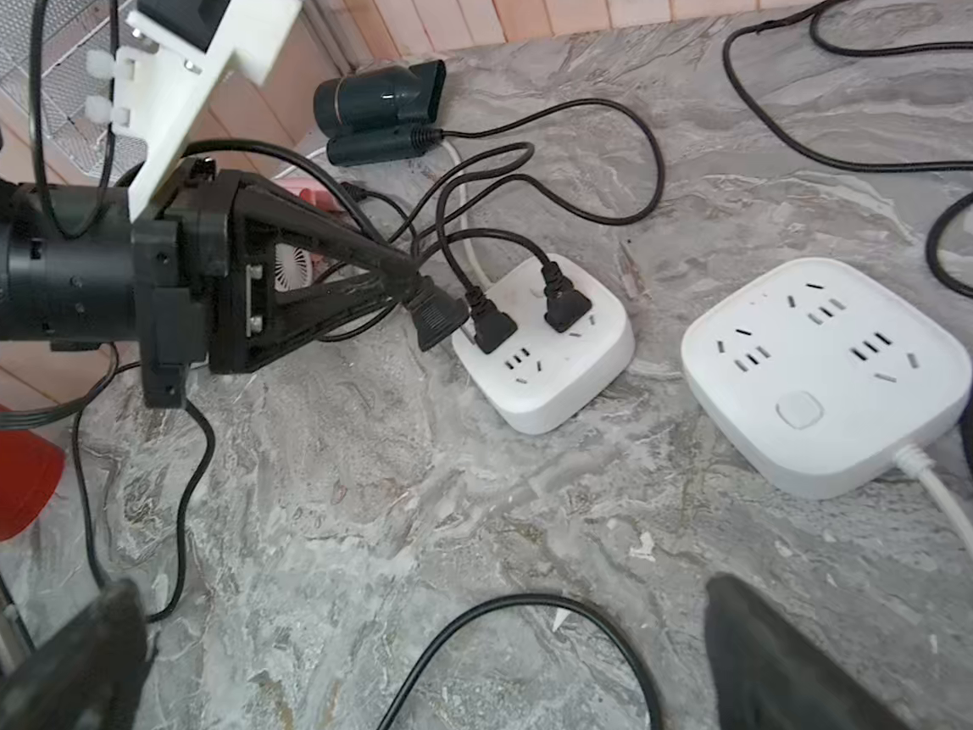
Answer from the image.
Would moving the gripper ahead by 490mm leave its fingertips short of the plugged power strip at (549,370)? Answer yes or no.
No.

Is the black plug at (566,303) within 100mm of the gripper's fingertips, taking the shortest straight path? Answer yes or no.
No.

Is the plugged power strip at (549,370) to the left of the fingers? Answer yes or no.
No.

